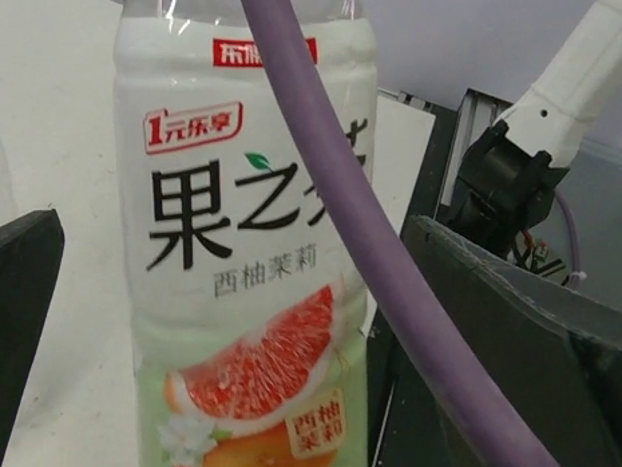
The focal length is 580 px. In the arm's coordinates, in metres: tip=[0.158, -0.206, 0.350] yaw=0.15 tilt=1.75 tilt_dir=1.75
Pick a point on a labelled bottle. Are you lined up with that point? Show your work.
Labelled bottle: pixel (248, 293)
Where the gripper would land if lowered straight down: (231, 222)
Error right in the picture ≈ 0.007 m
Error up in the picture ≈ -0.009 m
Picture right, in the arm's axes = (cos(yaw), sin(yaw)) = (cos(0.15), sin(0.15)) = (0.989, 0.149)
Picture up, in the arm's axes = (-sin(yaw), cos(yaw)) = (-0.149, 0.989)
Move = error right × picture right + error up × picture up = 0.007 × (0.989, 0.149) + (-0.009) × (-0.149, 0.989) = (0.008, -0.008) m
Target = tip + move = (0.158, -0.206) + (0.008, -0.008) = (0.166, -0.214) m
Length of the move = √(0.008² + (-0.008)²) = 0.011 m
Lined up (within 0.02 m)? 0.011 < 0.02, so yes
